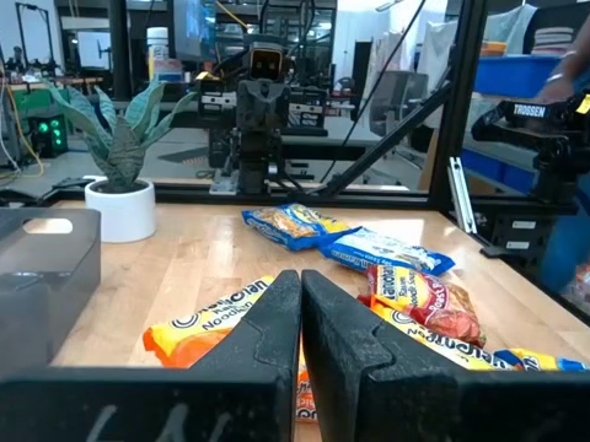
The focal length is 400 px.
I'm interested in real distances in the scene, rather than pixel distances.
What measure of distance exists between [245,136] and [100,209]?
282 millimetres

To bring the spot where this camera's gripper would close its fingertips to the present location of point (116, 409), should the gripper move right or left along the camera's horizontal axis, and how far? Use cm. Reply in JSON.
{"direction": "left", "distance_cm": 1.7}

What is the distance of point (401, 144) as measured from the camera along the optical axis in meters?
0.924

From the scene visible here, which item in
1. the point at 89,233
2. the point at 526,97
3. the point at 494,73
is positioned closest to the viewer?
the point at 89,233

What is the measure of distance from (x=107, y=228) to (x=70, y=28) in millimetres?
5770

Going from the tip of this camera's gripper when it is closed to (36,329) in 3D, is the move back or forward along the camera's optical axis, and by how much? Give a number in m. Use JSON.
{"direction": "forward", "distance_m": 0.189}

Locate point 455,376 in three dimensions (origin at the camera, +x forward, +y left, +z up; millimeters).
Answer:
(38, -15, -14)

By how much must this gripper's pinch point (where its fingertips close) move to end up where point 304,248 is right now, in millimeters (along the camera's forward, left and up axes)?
(469, -11, -20)

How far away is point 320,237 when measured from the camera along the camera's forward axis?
569 mm

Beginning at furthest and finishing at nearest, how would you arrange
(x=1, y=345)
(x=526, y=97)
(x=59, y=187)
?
1. (x=526, y=97)
2. (x=59, y=187)
3. (x=1, y=345)

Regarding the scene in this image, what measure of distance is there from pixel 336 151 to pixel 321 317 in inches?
42.34

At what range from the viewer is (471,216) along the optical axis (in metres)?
0.711

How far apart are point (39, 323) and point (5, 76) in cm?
465.7

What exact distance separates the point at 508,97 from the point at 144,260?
2.432 meters

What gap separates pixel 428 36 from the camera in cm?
525.7

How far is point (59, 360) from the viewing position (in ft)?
1.067

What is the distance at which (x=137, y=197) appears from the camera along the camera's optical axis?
1.828 ft

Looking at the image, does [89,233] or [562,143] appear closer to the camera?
[89,233]

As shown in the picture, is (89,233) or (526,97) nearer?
(89,233)

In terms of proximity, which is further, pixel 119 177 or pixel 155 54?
pixel 155 54

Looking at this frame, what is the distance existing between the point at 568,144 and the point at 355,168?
390mm

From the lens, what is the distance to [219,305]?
31.9 centimetres

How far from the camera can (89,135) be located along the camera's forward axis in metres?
0.533

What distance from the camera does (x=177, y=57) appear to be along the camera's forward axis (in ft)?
3.687

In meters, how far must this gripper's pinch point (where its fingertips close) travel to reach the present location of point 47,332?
0.295

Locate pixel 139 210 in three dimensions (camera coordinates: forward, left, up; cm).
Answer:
(56.6, 22.7, 1.5)

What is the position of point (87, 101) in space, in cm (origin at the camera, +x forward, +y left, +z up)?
(57.0, 30.8, 17.9)
